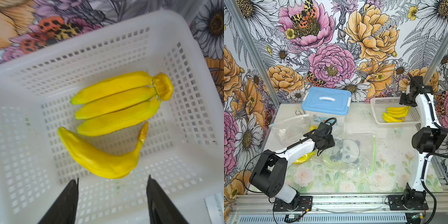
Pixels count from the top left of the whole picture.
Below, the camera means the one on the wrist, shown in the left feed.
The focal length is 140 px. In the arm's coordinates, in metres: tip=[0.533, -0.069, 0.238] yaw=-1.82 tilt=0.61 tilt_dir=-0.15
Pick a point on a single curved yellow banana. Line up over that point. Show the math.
Single curved yellow banana: pixel (100, 159)
Spot straight below the gripper: (120, 146)
Offset right in the picture ≈ -0.035 m
Offset up in the picture ≈ -0.014 m
Picture right, in the arm's axes = (cos(yaw), sin(yaw)) = (cos(-1.82), sin(-1.82)) = (-0.247, -0.969)
Picture up, in the arm's axes = (-sin(yaw), cos(yaw)) = (0.969, -0.247)
Move = offset right × picture right + offset up × picture up = -0.035 × (-0.247, -0.969) + (-0.014) × (0.969, -0.247) = (-0.005, 0.037) m
New position = tip + move = (0.533, -0.069) + (-0.005, 0.037) = (0.528, -0.032) m
Distance to move = √((-0.005)² + 0.037²) = 0.037 m
Lined up before the move (within 0.02 m)? 0.037 ≥ 0.02, so no
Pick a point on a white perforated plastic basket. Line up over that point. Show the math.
White perforated plastic basket: pixel (111, 42)
Spot straight below the gripper: (120, 146)
Offset right in the picture ≈ -0.014 m
Offset up in the picture ≈ 0.181 m
Picture right, in the arm's axes = (cos(yaw), sin(yaw)) = (cos(-1.82), sin(-1.82)) = (-0.247, -0.969)
Picture up, in the arm's axes = (-sin(yaw), cos(yaw)) = (0.969, -0.247)
Move = offset right × picture right + offset up × picture up = -0.014 × (-0.247, -0.969) + 0.181 × (0.969, -0.247) = (0.179, -0.031) m
New position = tip + move = (0.533, -0.069) + (0.179, -0.031) = (0.712, -0.100) m
Distance to move = √(0.179² + (-0.031)²) = 0.182 m
Lined up before the move (within 0.02 m)? 0.182 ≥ 0.02, so no
